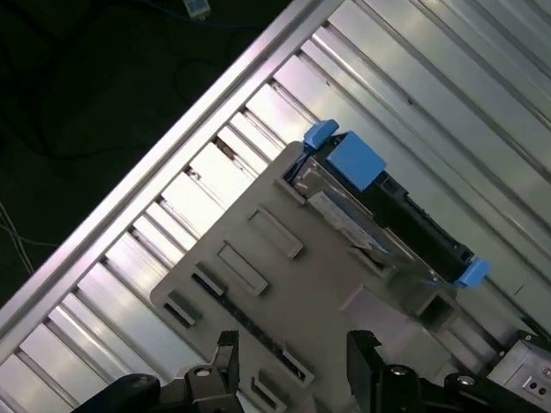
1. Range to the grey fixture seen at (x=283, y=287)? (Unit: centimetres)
That's 33.0 cm.
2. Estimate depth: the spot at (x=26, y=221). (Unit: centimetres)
Depth: 117.2 cm.
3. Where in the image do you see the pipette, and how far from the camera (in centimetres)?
I don't see any pipette in this image.
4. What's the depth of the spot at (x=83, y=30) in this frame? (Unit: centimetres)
Estimated at 118.5 cm.
